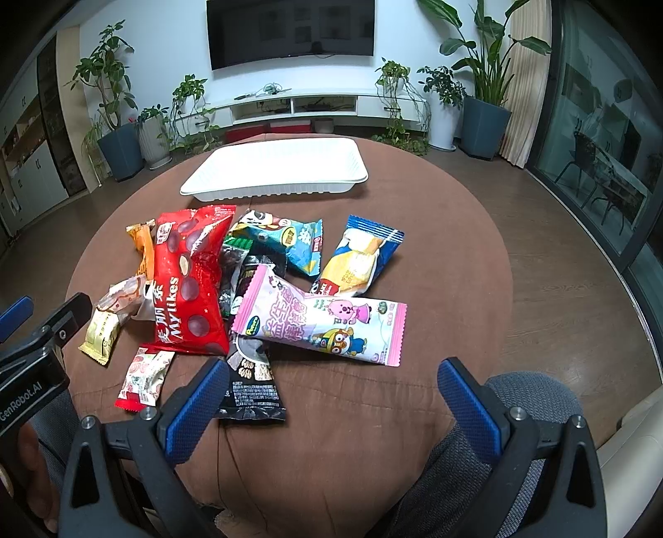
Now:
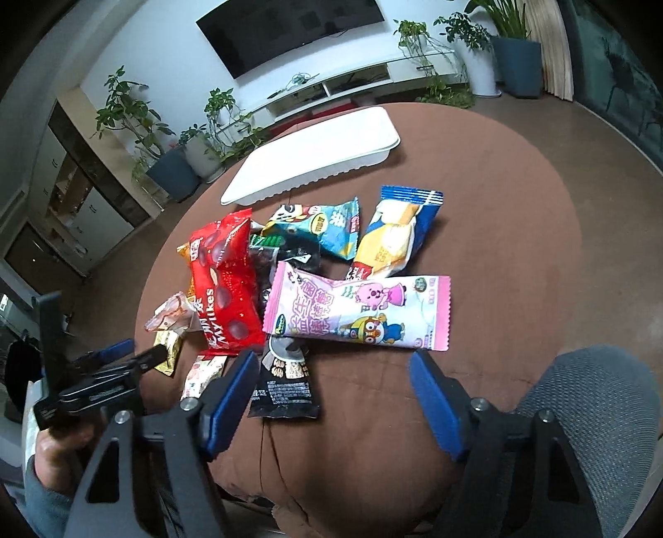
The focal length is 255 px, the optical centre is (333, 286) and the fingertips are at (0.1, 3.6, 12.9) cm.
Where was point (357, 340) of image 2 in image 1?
[324, 349]
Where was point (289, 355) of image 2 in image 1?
[258, 357]
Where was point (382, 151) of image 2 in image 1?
[348, 183]
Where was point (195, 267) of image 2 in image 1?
[160, 251]
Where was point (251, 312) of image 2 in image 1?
[214, 310]
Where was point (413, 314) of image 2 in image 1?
[374, 332]
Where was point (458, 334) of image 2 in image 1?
[408, 353]
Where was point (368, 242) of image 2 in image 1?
[336, 263]
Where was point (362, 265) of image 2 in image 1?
[330, 283]
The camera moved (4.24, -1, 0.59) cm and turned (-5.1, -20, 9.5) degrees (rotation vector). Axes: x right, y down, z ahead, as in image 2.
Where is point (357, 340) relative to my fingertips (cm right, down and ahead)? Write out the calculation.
In image 1: (324, 349)
Lens distortion: small
Without the rotation = (324, 349) rotated by (5.1, 20, -9.5) degrees = (424, 321)
Shift in x = 424 - 357 = 67 px
Pixels from centre = 424 - 333 = 91 px
Depth = (focal length * move right - pixels from centre * move ahead) / shift = (255 * 4.24 - 91 * 0.59) / 67 = (1081.2 - 53.69) / 67 = 1027.51 / 67 = 15.3 cm
Right of the camera = (x - centre x) * depth / focal length = (357 - 333) * 15.3 / 255 = 1.4 cm
Down from the camera = (y - centre y) * depth / focal length = (340 - 286) * 15.3 / 255 = 3.2 cm
Offset = (right, down, depth) - fingertips = (1.4, 3.2, 15.3) - (0.1, 3.6, 12.9) = (1.3, -0.4, 2.4) cm
Between the fingers? no
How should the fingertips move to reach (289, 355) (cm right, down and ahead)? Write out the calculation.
In image 1: (258, 357)
Lens distortion: small
Without the rotation = (258, 357) rotated by (5.1, 20, -9.5) degrees = (359, 335)
Shift in x = 359 - 289 = 70 px
Pixels from centre = 359 - 333 = 26 px
Depth = (focal length * move right - pixels from centre * move ahead) / shift = (255 * 4.24 - 26 * 0.59) / 70 = (1081.2 - 15.34) / 70 = 1065.86 / 70 = 15.2 cm
Right of the camera = (x - centre x) * depth / focal length = (289 - 333) * 15.2 / 255 = -2.6 cm
Down from the camera = (y - centre y) * depth / focal length = (355 - 286) * 15.2 / 255 = 4.1 cm
Offset = (right, down, depth) - fingertips = (-2.6, 4.1, 15.2) - (0.1, 3.6, 12.9) = (-2.7, 0.5, 2.3) cm
Between the fingers? no
